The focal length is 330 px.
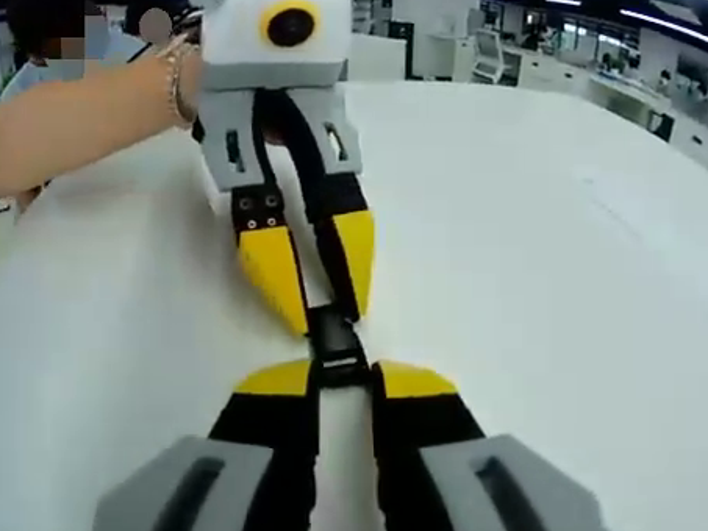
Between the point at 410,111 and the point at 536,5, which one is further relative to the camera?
the point at 536,5

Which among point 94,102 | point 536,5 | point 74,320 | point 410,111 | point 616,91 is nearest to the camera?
point 74,320

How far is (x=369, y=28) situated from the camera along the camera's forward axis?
13.759 feet

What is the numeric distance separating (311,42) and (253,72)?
2.6 centimetres

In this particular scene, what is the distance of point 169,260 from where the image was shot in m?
0.16

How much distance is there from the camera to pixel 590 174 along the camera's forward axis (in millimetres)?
261

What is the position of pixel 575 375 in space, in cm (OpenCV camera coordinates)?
(9.3, 5.0, 11.1)

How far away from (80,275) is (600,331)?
0.935 feet

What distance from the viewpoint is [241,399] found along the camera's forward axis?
8.3 centimetres

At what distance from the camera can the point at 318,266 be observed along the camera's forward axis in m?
0.16

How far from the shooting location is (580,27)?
2975 mm

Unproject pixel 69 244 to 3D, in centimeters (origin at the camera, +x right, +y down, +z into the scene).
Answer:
(-20.0, -0.6, 16.7)

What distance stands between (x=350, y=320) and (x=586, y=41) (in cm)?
525.9

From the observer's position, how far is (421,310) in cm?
14.3

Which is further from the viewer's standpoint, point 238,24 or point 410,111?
point 410,111

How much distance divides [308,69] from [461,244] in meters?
0.12

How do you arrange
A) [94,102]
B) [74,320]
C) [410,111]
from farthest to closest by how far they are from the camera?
[410,111] → [94,102] → [74,320]

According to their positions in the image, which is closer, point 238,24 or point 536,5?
point 238,24

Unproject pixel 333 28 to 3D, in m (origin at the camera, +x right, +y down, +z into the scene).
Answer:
(-0.008, -0.089, 0.101)

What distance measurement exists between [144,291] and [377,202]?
15.0 cm

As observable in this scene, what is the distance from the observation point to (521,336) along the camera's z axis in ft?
0.42

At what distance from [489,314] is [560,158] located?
0.824ft

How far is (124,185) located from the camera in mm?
231
